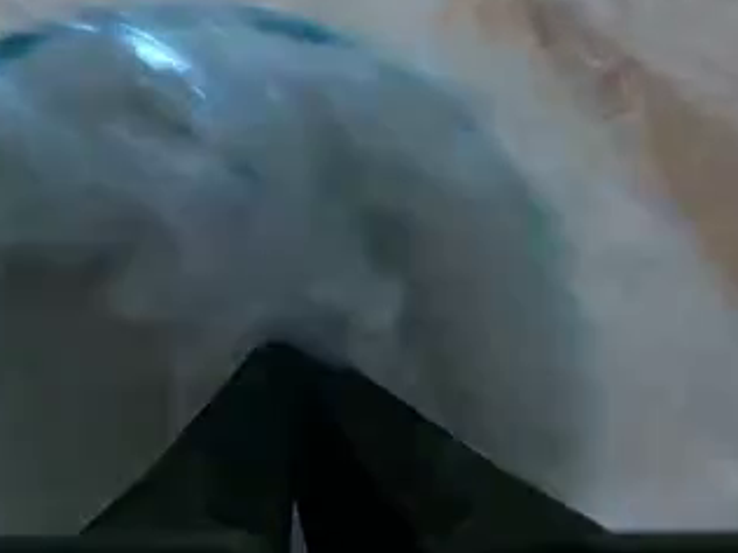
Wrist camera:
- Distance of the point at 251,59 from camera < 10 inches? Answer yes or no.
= Yes.
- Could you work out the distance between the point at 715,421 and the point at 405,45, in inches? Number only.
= 4.3
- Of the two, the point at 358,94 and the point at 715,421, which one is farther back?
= point at 715,421
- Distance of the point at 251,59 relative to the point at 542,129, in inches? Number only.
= 2.6
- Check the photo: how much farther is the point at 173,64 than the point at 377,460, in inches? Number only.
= 2.8
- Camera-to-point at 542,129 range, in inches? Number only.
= 6.8
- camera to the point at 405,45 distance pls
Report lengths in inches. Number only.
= 6.4
